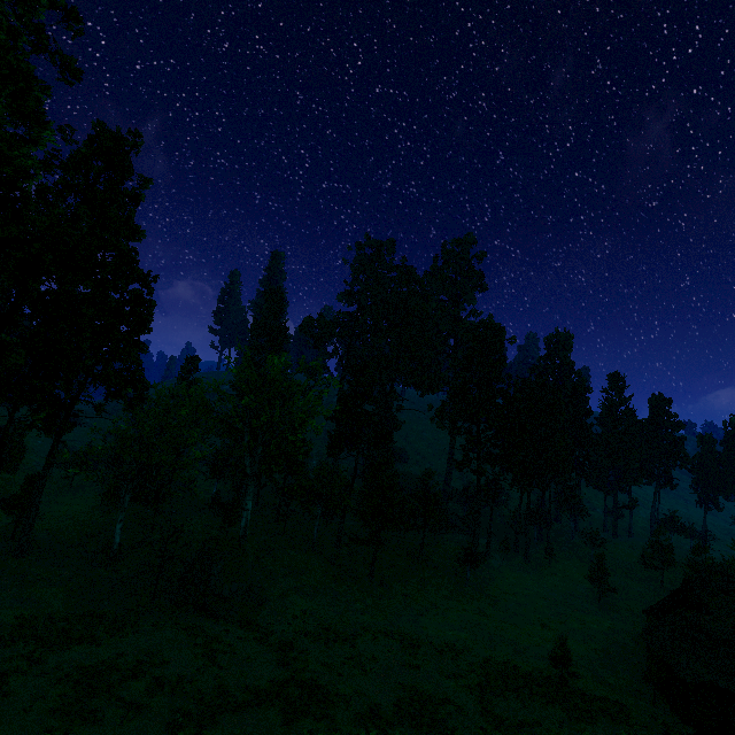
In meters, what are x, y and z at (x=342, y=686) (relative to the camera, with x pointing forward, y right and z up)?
(24.16, -1.62, -20.95)

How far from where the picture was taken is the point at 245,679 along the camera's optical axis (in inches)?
898

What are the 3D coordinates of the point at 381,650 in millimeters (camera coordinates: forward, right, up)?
(29531, 1154, -22748)

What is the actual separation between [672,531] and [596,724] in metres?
61.6

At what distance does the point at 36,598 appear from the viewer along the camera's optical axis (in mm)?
28562

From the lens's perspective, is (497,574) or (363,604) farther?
(497,574)

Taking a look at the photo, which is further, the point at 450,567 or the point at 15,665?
the point at 450,567

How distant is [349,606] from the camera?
35938 millimetres

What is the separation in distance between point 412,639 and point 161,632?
19.9 meters

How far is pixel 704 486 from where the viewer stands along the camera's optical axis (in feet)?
259

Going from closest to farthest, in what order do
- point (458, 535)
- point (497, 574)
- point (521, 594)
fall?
point (521, 594) < point (497, 574) < point (458, 535)

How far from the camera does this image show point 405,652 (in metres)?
29.7

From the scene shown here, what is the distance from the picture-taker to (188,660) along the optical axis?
23.6 metres

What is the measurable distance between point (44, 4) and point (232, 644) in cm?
3584

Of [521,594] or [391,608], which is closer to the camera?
[391,608]

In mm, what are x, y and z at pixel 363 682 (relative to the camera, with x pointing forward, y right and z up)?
(25141, -275, -21566)

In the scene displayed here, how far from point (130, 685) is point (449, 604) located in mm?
31007

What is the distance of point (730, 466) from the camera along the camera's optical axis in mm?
78938

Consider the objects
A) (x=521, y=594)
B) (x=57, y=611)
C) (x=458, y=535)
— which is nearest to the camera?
(x=57, y=611)

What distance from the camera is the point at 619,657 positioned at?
34.0 meters

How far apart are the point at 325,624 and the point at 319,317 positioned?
49.3m

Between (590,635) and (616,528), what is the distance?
4452 centimetres

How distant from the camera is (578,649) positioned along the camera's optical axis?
34031 millimetres
